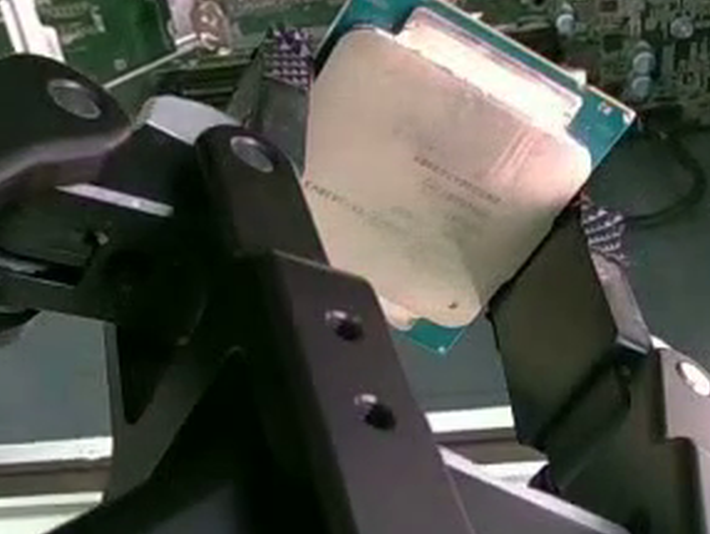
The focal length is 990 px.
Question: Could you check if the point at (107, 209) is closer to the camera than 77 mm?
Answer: no

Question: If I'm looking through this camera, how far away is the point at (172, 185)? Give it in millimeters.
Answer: 110

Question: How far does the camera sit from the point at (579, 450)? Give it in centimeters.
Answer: 12.3

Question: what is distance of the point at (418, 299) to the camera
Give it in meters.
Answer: 0.154

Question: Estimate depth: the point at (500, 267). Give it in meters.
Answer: 0.149

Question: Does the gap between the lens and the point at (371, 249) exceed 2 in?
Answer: yes

